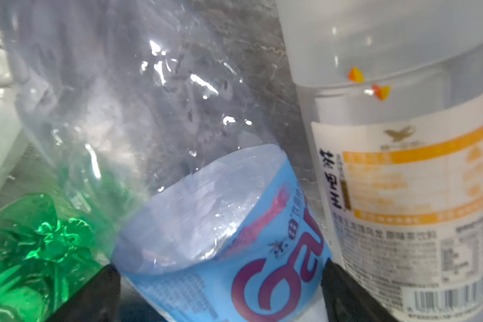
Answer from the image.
Q1. Is the bottle at (389,13) farther from the right or left edge of the photo?
A1. left

Q2. Which side of the bottle at (389,13) do I put my fingers on to slide it farther from the gripper, right or left, in the camera view?
A2. left

